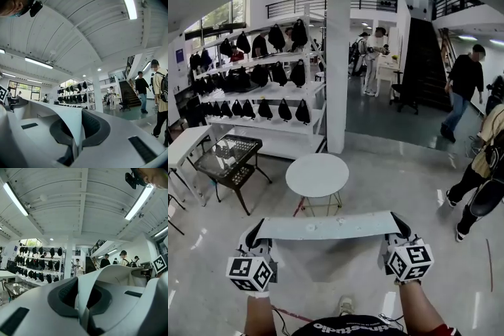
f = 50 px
Q1. Along the camera's depth axis, how much farther is the spot at pixel (123,241) than the spot at pixel (81,225)? Roughly is fine. Spell it out.
A1. ninety-one centimetres

Q2. How far is the spot at pixel (67,233) from me, looking through this camera? Roughly is fine. Spell it out.
A2. two hundred twenty-six centimetres

Q3. For the log: distance between the spot at pixel (69,227) and the spot at pixel (120,217)? Roughly is fine. Spell it out.
A3. two hundred four centimetres

